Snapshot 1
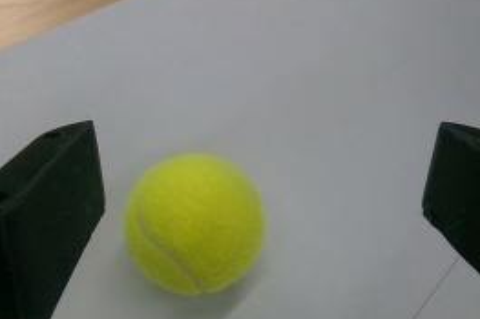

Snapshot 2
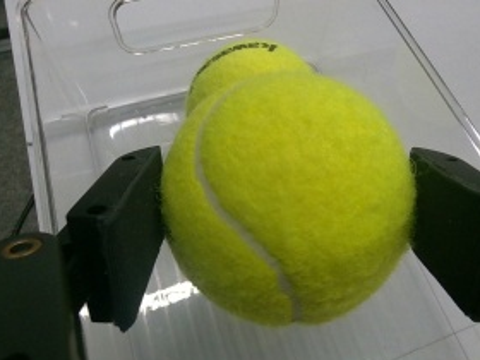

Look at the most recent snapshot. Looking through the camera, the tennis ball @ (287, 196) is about 8.3 cm away.
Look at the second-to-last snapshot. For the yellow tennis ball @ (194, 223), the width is 6.2 cm.
